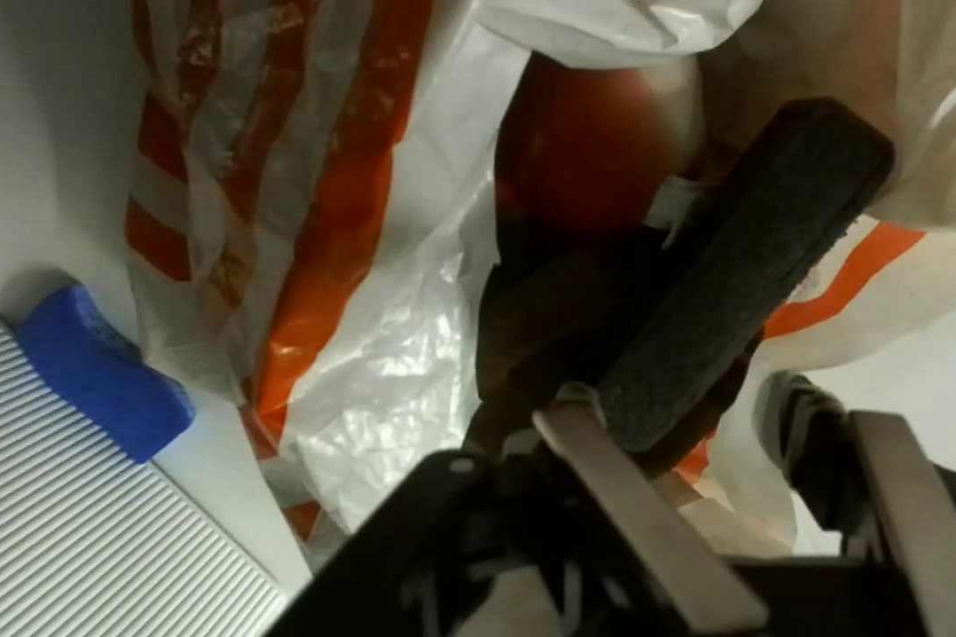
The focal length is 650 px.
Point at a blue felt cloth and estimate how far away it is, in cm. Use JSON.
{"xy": [85, 360], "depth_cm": 39.2}
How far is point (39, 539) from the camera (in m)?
0.36
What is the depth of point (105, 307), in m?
0.40
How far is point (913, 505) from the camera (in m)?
0.10
